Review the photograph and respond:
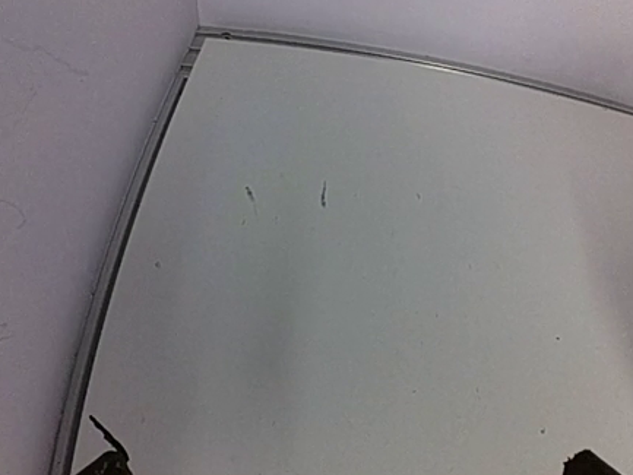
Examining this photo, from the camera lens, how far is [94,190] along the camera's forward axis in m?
0.367

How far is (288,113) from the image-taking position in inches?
18.65

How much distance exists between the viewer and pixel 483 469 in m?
0.320

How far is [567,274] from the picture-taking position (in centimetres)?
40.3

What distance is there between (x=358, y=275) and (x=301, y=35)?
31.9 centimetres

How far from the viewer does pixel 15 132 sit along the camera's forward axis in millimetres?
246

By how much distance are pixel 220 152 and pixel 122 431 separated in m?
0.254

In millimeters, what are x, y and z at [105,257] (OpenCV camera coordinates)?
(-178, 17, 395)

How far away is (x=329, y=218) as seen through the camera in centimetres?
41.7

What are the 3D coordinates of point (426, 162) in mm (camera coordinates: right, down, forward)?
(102, -70, 454)

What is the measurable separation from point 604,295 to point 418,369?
19.1 centimetres

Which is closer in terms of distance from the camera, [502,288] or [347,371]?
[347,371]

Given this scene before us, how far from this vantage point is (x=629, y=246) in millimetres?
422

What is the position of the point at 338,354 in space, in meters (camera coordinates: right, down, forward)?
(0.016, 0.086, 0.359)

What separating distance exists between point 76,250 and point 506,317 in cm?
34.1

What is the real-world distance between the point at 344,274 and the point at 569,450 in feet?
0.752

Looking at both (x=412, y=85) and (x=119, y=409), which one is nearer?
(x=119, y=409)

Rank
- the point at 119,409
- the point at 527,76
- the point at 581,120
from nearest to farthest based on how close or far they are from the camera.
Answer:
the point at 119,409 → the point at 581,120 → the point at 527,76

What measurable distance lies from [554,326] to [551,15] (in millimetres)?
345

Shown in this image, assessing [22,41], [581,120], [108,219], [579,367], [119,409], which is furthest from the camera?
[581,120]

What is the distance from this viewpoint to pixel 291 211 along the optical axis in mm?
419

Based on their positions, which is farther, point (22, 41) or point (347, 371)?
point (347, 371)

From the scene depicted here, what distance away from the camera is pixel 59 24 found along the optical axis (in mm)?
265
